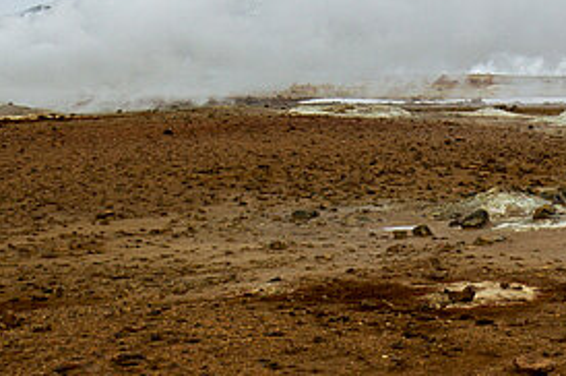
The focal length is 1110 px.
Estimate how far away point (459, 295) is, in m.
7.031
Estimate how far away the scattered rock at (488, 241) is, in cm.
950.0
